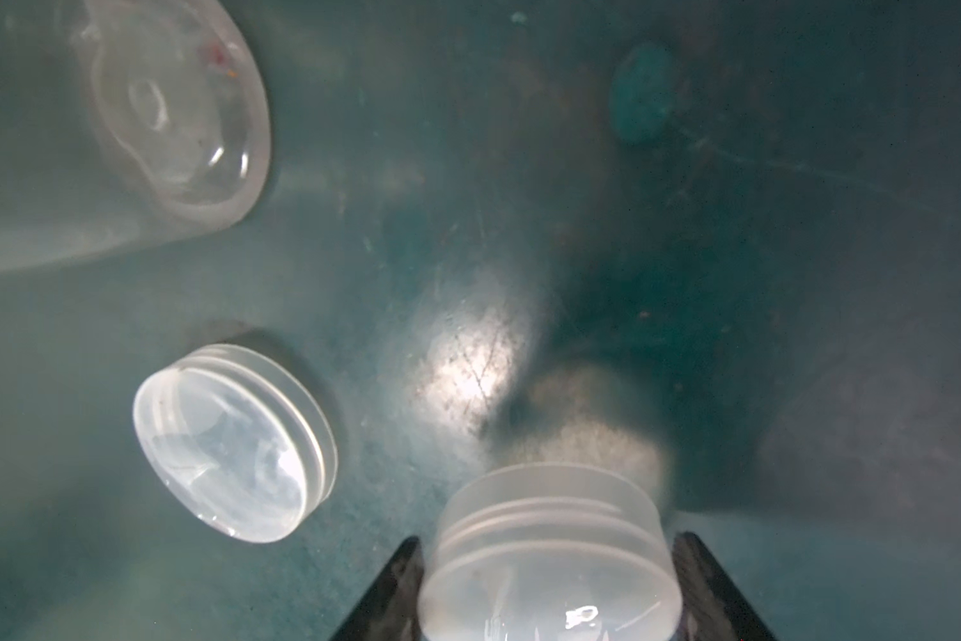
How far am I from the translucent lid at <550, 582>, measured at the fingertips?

About 2.0 cm.

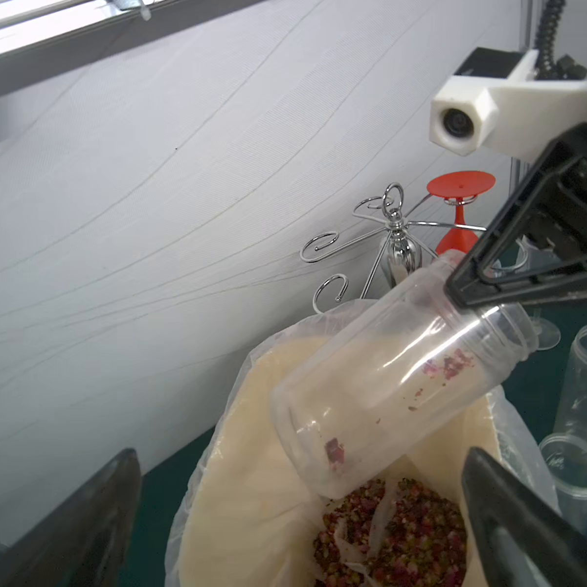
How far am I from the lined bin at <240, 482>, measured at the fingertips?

About 21.2 cm.

